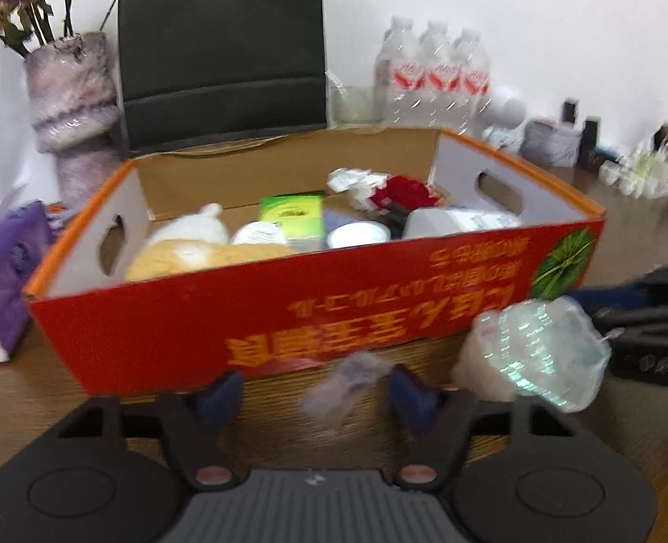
> Find the depth of the surface at (276,211). Use inches.
11
> What's the range from the camera to the surface at (464,405) in inches?
3
> Depth estimate for the surface at (197,49), please. Use inches.
13
> So how much further back is the surface at (511,165) than the surface at (185,426), then in inches?
8
> How far is the surface at (496,239) from where the picture was taken in inches?
6
